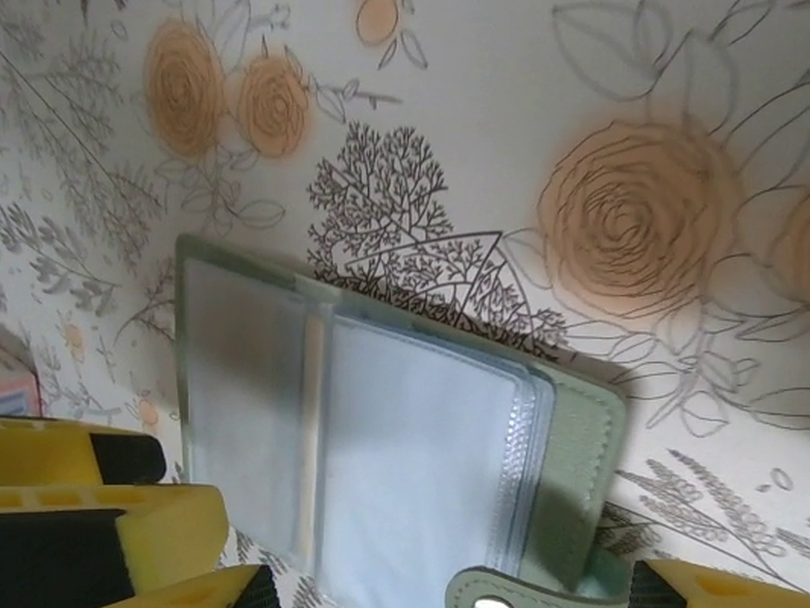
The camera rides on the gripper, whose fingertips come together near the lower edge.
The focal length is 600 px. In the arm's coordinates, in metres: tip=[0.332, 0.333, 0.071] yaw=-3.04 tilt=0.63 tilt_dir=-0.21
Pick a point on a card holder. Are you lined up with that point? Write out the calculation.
Card holder: at (405, 455)
Going straight down, the gripper lands at: (581, 470)
Error right in the image ≈ -0.051 m
Error up in the image ≈ -0.008 m (measured in the arm's xy plane; from this camera angle, the point appears above the landing spot)
Image right, in the arm's axes = (cos(yaw), sin(yaw)) = (cos(-3.04), sin(-3.04)) = (-0.995, -0.101)
Image up, in the arm's axes = (-sin(yaw), cos(yaw)) = (0.101, -0.995)
Move = error right · image right + error up · image up = -0.051 · (-0.995, -0.101) + (-0.008) · (0.101, -0.995) = (0.050, 0.013) m
Goal = tip + move = (0.332, 0.333) + (0.050, 0.013) = (0.382, 0.346) m
Length of the move = √(0.050² + 0.013²) = 0.052 m
Lined up (within 0.02 m)? 0.052 ≥ 0.02, so no
